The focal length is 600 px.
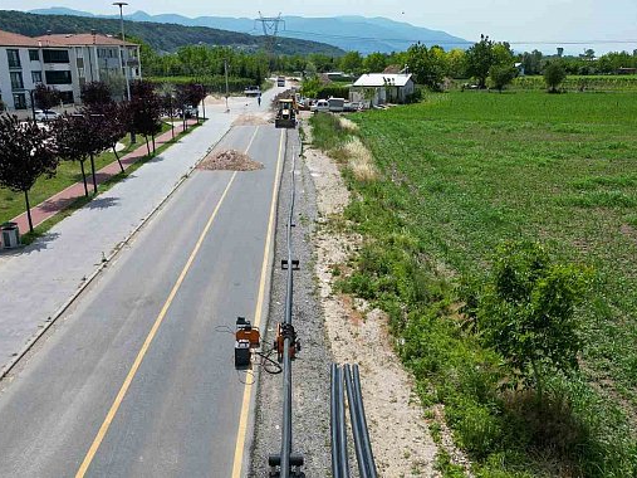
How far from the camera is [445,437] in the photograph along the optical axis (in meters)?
11.5

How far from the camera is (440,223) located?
84.0 ft

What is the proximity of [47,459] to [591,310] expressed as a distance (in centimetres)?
1390

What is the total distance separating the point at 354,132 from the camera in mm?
52023

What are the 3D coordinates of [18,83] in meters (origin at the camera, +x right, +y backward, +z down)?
(-32.46, -64.52, -16.77)

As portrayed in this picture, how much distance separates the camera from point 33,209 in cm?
2815

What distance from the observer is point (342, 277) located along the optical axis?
19.5 meters

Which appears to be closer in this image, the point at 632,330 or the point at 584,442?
the point at 584,442

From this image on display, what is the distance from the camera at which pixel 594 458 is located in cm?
1080

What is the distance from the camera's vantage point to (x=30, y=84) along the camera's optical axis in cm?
6628

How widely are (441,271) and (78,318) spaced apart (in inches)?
443

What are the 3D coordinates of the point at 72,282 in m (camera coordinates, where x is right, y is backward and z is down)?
(-7.84, -19.04, 1.38)

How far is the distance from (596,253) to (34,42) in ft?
222

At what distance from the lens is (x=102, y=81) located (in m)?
71.5

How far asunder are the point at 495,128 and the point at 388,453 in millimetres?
49634

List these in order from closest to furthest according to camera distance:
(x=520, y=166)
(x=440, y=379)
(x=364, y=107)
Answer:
(x=440, y=379) < (x=520, y=166) < (x=364, y=107)

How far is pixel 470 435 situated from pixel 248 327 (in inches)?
226

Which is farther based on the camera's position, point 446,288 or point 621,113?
point 621,113

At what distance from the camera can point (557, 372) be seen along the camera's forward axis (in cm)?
1336

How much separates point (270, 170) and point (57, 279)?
66.6 feet

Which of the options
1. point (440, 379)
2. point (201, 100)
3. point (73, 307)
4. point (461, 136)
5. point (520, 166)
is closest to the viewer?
point (440, 379)

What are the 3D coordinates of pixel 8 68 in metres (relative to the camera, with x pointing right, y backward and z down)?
(-32.65, -62.76, -17.91)

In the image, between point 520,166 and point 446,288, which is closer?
point 446,288
